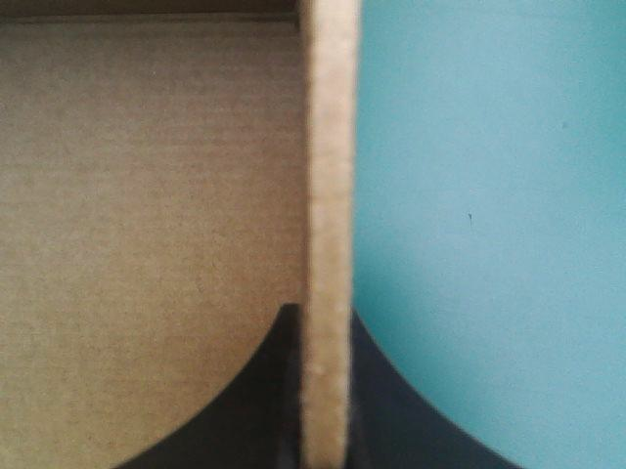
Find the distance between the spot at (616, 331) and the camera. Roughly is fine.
approx. 28 centimetres
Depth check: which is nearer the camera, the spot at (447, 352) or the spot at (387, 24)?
the spot at (447, 352)
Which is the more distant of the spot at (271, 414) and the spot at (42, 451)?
the spot at (42, 451)
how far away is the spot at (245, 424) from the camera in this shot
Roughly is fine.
approx. 7 centimetres
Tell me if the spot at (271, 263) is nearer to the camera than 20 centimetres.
yes
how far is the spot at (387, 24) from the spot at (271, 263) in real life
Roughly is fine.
approx. 28 centimetres
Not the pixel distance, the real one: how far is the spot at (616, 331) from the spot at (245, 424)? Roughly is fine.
approx. 29 centimetres
